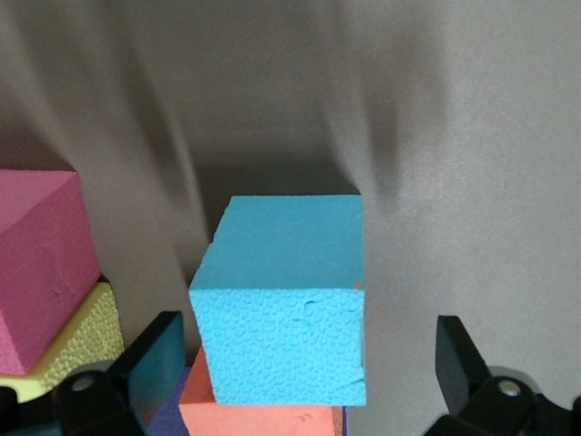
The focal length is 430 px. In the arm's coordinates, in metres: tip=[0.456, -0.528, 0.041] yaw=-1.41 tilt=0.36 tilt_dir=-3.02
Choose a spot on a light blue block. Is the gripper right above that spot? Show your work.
Light blue block: at (281, 297)
Going straight down, the gripper lands at: (311, 337)
Gap right in the image ≈ -0.008 m
Gap up in the image ≈ 0.032 m
Image right, in the arm's axes = (cos(yaw), sin(yaw)) = (cos(-1.41), sin(-1.41)) = (0.160, -0.987)
Image up, in the arm's axes = (-sin(yaw), cos(yaw)) = (0.987, 0.160)
Move = gap right * image right + gap up * image up = -0.008 * (0.160, -0.987) + 0.032 * (0.987, 0.160) = (0.030, 0.013) m
Goal = tip + move = (0.456, -0.528) + (0.030, 0.013) = (0.486, -0.515) m
Length of the move = sqrt(0.030^2 + 0.013^2) = 0.033 m
Lined up (within 0.02 m)? 0.033 >= 0.02, so no
